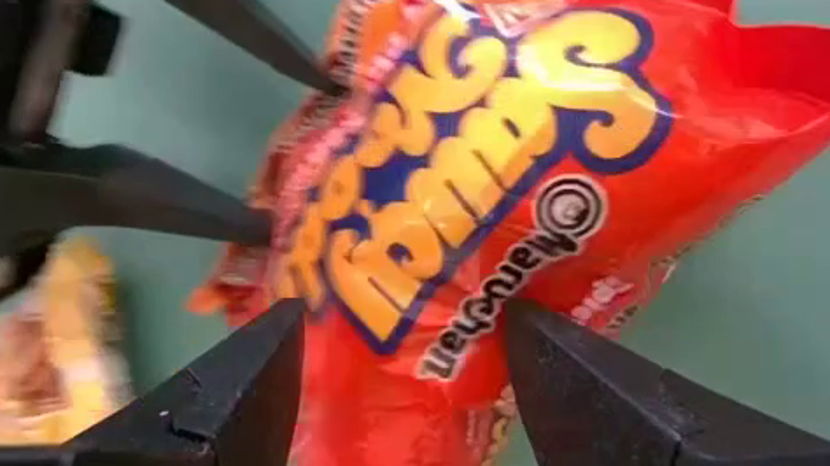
| wrist-cam TCP alignment to the packet at pixel [541, 183] | 0.020m right, 0.030m up |
| the packet at pixel [541, 183] depth (from camera) | 0.098m |
